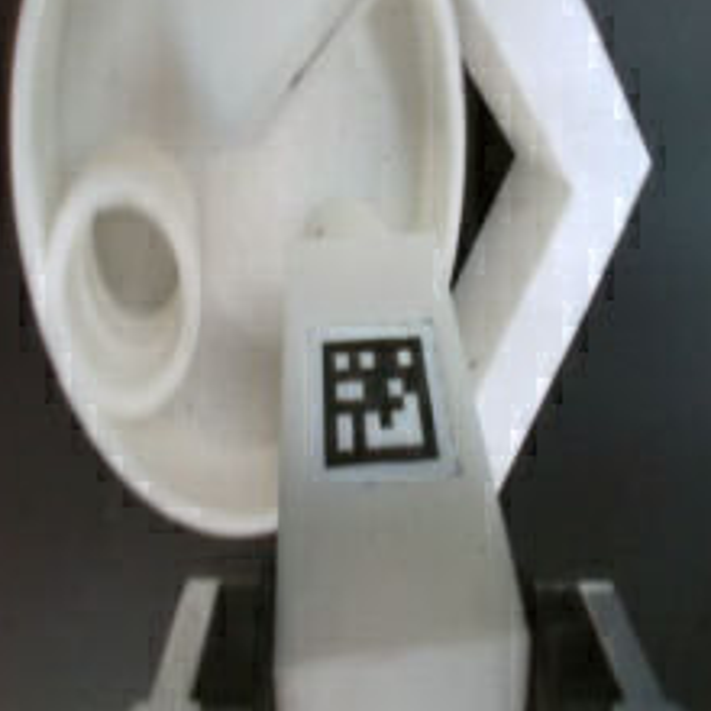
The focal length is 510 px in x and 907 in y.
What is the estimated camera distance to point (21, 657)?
15.9cm

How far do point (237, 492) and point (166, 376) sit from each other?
26mm

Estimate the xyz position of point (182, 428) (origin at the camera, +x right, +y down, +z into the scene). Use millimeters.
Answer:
(-50, 12, 150)

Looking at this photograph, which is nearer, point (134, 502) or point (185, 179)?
point (185, 179)

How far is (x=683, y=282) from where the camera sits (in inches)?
7.88

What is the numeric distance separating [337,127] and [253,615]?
9.1 centimetres

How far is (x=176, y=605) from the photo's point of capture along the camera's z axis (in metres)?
0.171

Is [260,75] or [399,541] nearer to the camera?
[399,541]

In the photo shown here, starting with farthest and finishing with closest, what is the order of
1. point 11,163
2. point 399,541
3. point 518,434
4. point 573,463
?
point 573,463 > point 518,434 > point 11,163 > point 399,541

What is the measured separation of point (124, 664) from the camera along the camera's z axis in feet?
0.557

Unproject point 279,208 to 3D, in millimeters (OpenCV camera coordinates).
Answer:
(-22, -24, 146)

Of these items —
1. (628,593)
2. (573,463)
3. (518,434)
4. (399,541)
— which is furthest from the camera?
(628,593)

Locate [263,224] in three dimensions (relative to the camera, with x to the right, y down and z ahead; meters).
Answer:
(-0.026, -0.021, 0.146)

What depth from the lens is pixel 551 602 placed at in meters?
0.076

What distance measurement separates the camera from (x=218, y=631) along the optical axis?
0.075 meters

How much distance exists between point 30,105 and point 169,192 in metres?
0.031

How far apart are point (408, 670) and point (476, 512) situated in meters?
0.018

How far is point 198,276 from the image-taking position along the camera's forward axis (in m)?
0.137

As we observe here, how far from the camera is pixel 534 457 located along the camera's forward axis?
199 millimetres

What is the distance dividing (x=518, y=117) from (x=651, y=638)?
175 millimetres

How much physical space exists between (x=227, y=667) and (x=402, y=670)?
2.5cm

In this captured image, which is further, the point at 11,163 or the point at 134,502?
the point at 134,502

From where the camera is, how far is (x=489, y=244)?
0.547 ft
